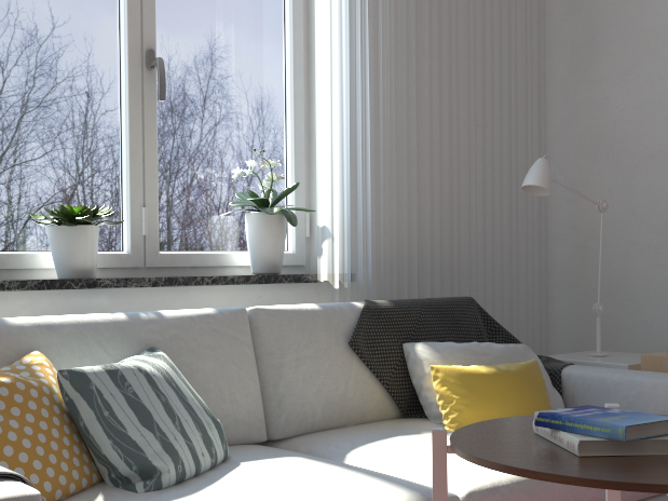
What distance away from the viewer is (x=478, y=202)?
3964 mm

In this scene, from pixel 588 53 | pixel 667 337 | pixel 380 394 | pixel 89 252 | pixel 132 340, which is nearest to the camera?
pixel 132 340

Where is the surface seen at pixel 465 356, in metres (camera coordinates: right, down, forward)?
(0.43, 0.35, 3.14)

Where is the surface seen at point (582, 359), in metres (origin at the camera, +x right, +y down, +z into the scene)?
(0.93, 0.41, 3.67)

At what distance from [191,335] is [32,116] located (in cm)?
94

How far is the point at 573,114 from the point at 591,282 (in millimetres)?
738

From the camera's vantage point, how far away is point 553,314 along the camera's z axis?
436cm

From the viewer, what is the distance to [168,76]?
11.0 feet

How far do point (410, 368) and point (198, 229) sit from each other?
3.03 ft

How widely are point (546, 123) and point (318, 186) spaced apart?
1450 mm

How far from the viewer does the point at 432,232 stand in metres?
3.75

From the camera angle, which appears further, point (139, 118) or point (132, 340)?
point (139, 118)

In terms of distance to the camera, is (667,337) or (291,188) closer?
(291,188)

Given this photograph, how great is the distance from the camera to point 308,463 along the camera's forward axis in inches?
95.2

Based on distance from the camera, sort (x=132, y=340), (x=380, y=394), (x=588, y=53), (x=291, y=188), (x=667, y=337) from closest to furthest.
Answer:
(x=132, y=340), (x=380, y=394), (x=291, y=188), (x=667, y=337), (x=588, y=53)

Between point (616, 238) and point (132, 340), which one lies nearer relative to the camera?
point (132, 340)

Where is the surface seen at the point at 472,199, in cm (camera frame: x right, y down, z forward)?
(56, -21, 393)

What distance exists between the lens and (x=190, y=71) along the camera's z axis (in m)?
3.42

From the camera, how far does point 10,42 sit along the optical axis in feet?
9.76

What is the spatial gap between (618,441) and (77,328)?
1.49 meters

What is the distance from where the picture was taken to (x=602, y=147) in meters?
4.18

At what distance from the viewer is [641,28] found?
13.3 ft

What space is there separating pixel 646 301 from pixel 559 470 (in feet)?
9.25
